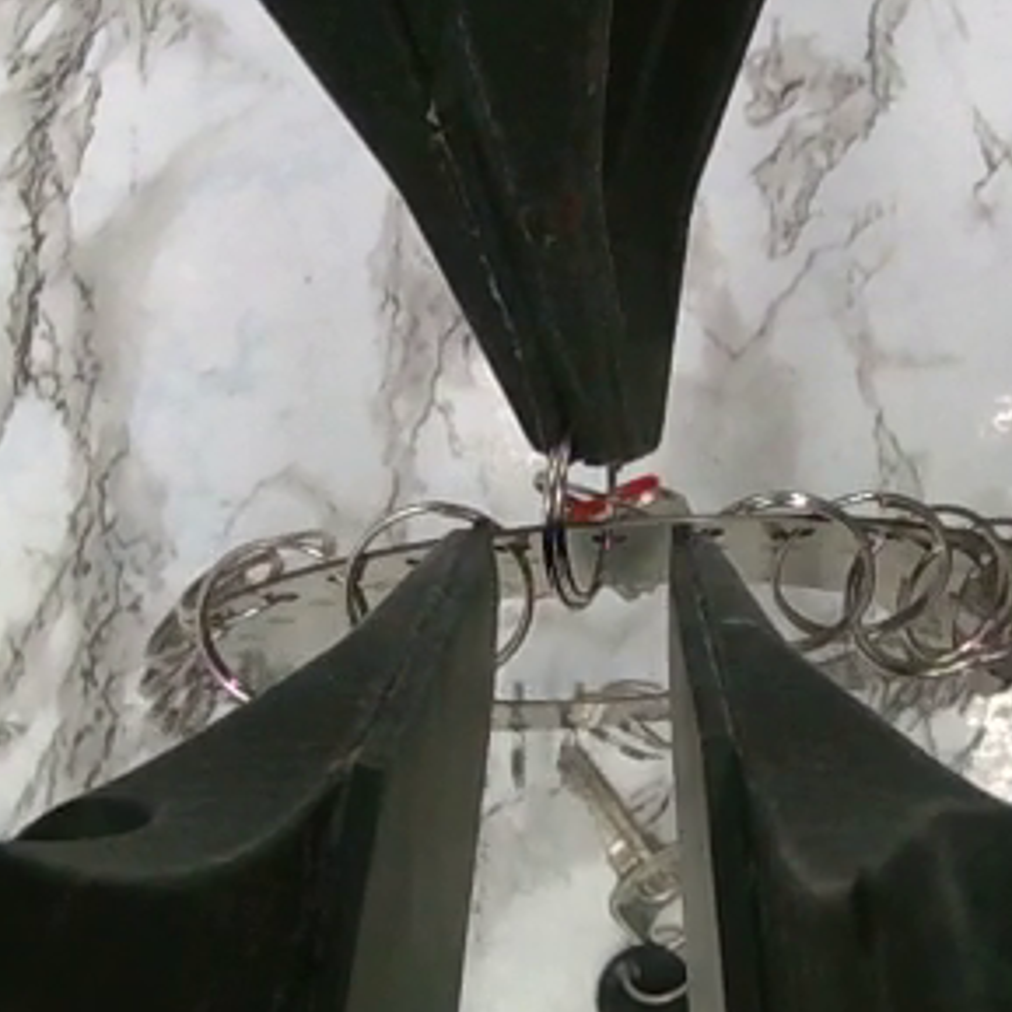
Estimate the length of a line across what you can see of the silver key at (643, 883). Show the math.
Real size ≈ 4.0 cm
Edges: (603, 774), (666, 944)
Size in pixels = sqrt((666 - 603)^2 + (944 - 774)^2) = 181 px
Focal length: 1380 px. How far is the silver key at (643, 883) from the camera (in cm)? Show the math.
Depth = focal length * real size / size in pixels = 1380 * 4.0 / 181 = 30.5 cm
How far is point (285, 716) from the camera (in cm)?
9.3
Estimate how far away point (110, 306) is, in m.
0.36
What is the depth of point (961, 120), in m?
0.39
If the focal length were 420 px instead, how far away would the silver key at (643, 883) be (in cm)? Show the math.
Depth = focal length * real size / size in pixels = 420 * 4.0 / 181 = 9.3 cm
